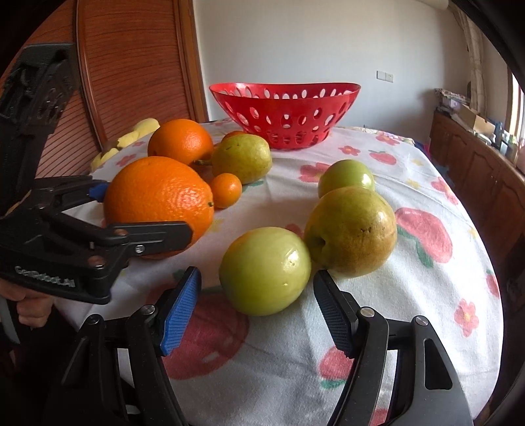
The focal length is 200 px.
<question>Please work out how wide the green fruit at (265,269) is. (Unit: centimetres) Round it. Use a full sentence.</question>
<answer>The real-world width of the green fruit at (265,269) is close to 5 cm.</answer>
<question>Order the basket and the green fruit at (265,269) by distance to the camera: which is closest? Use a full sentence.</question>
<answer>Of the basket and the green fruit at (265,269), the shallower in depth is the green fruit.</answer>
<question>From the camera, how far is the green apple at (350,231)? (Unit: centimetres) Round it. Use a full sentence.</question>
<answer>The green apple at (350,231) appears at a camera distance of 9 cm.</answer>
